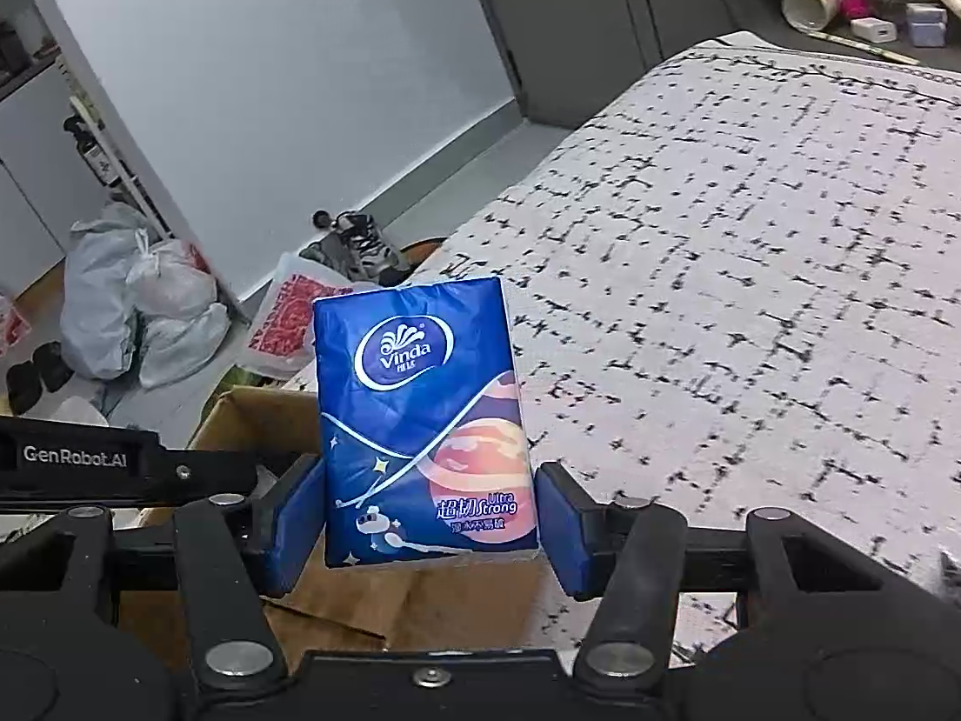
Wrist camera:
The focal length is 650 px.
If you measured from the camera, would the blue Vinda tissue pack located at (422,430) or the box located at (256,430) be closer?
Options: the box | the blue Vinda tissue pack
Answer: the blue Vinda tissue pack
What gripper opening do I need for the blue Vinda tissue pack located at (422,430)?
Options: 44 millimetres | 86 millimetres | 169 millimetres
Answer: 44 millimetres
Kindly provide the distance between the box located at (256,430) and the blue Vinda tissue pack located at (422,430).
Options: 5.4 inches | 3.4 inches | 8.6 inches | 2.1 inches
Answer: 8.6 inches
